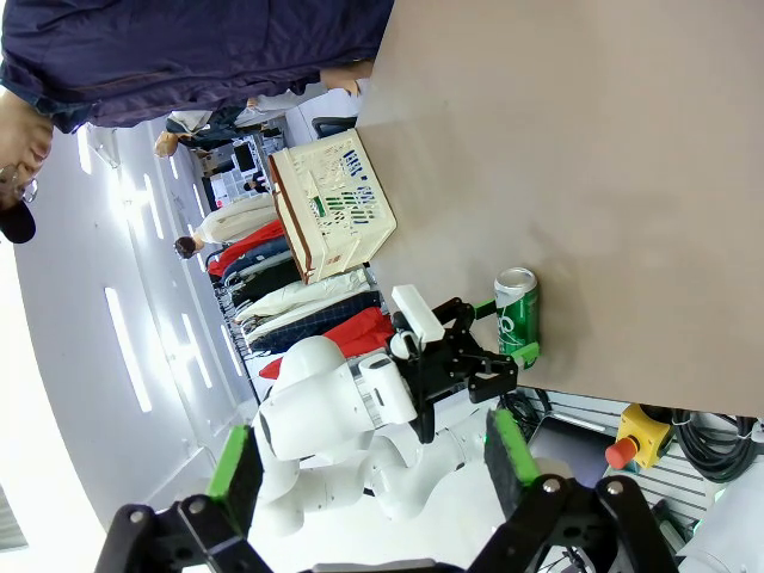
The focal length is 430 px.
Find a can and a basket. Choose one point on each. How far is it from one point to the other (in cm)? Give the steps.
Can: pixel (516, 287), depth ≈ 48.6 cm
Basket: pixel (332, 208), depth ≈ 88.0 cm
Gap in the image plane ≈ 31.3 cm
Depth gap = 88.0 - 48.6 = 39.4 cm
Straight-line distance = √(gap in the image plane² + depth gap²) = √(31.3² + 39.4²) = 50.3 cm
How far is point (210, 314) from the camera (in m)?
5.828
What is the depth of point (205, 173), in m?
5.604
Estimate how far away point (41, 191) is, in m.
2.304
